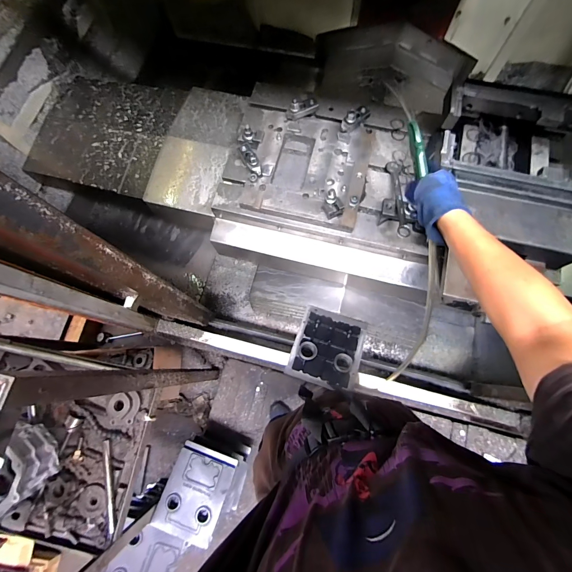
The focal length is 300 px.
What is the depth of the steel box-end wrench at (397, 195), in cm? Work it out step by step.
Edge pixels: (391, 161), (405, 238)
True size across the line of sight ≈ 21.9 cm
Apparent size = √((405 - 391)² + (238 - 161)²) = 78 px
Distance = focal length × true size / apparent size = 300 × 21.9 / 78 = 84.2 cm
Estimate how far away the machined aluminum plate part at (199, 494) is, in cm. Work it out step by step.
Edge pixels: (213, 449), (177, 538)
True size across the line of sight ≈ 34.1 cm
Apparent size = √((213 - 177)² + (538 - 449)²) = 96 px
Distance = focal length × true size / apparent size = 300 × 34.1 / 96 = 106.6 cm
